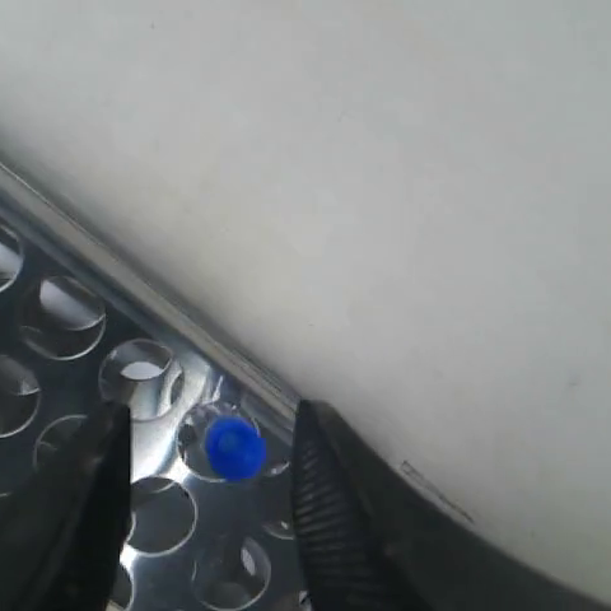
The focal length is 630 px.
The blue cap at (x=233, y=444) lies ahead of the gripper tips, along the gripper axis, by 1 centimetre.
